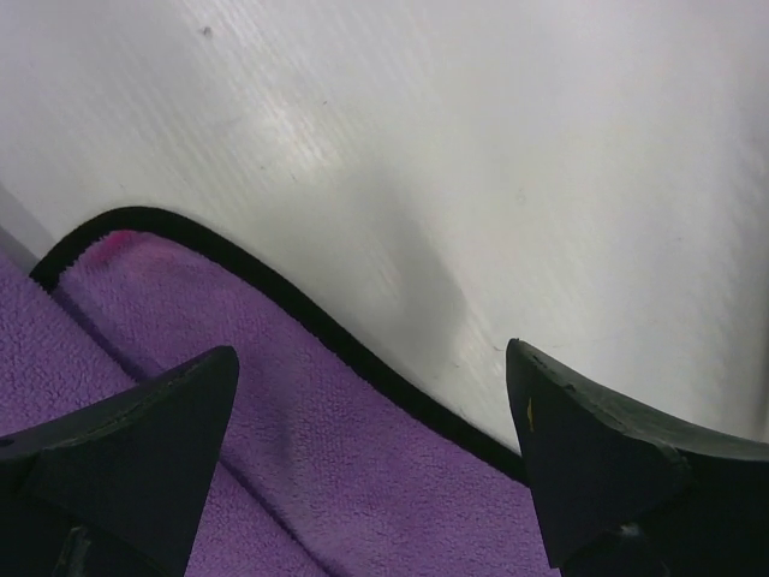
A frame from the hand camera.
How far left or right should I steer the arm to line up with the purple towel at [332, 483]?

1.6 centimetres left.

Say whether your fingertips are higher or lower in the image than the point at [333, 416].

Higher.

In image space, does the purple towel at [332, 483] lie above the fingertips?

No.

